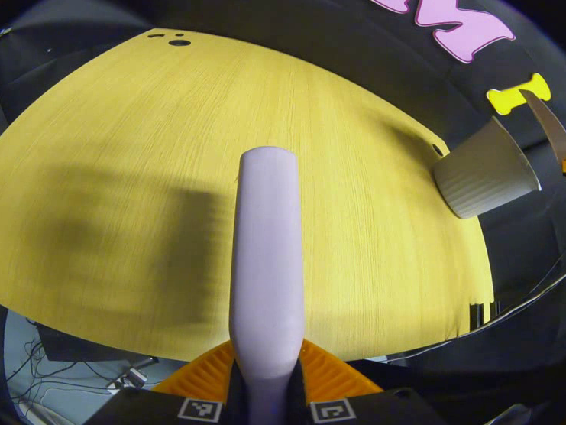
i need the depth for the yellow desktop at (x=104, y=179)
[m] 0.204 meters
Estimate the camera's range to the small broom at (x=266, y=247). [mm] 112 millimeters
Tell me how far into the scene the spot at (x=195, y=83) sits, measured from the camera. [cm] 32.4 centimeters
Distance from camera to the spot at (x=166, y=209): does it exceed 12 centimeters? Yes
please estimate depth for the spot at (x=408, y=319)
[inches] 11.3 inches
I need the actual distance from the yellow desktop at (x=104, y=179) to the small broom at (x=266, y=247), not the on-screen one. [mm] 210 millimeters
